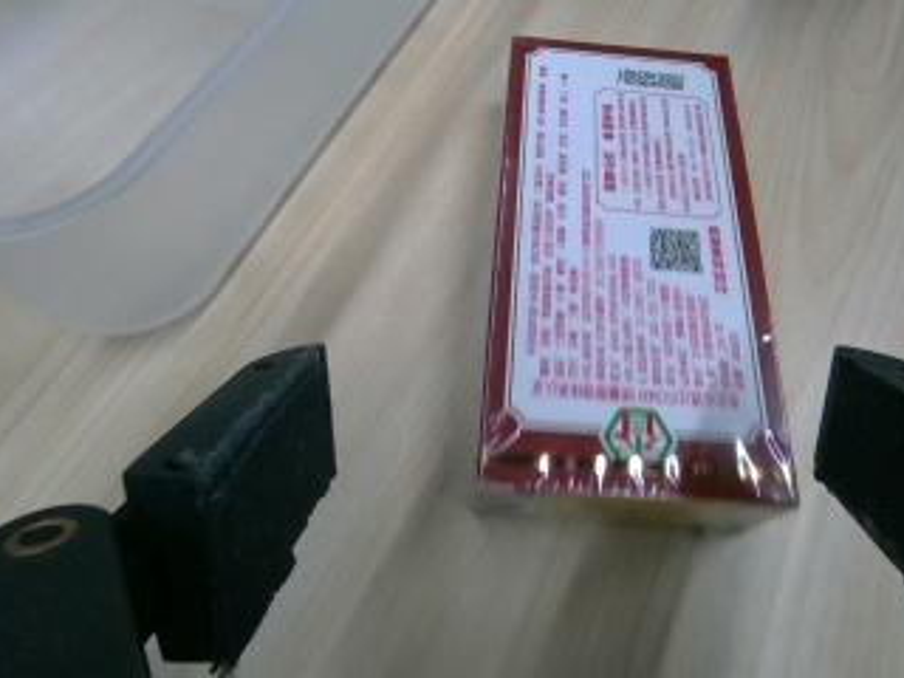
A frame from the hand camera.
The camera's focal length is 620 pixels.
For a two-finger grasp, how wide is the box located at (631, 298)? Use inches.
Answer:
About 2.3 in.
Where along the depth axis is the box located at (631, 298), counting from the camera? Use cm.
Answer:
About 12.7 cm.
